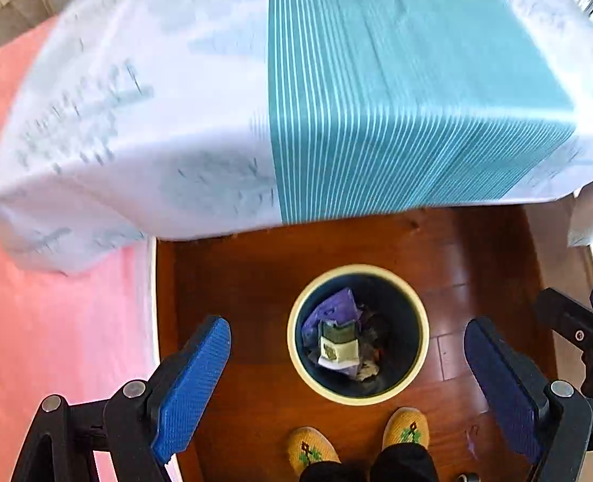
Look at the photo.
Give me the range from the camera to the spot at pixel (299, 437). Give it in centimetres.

67.5 cm

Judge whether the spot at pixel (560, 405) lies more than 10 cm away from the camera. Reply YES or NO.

NO

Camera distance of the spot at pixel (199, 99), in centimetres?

17.6 cm

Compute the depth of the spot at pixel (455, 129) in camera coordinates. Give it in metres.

0.179 m

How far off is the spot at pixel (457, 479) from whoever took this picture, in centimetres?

63.7 cm

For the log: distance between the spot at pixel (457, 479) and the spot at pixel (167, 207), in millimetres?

930 mm

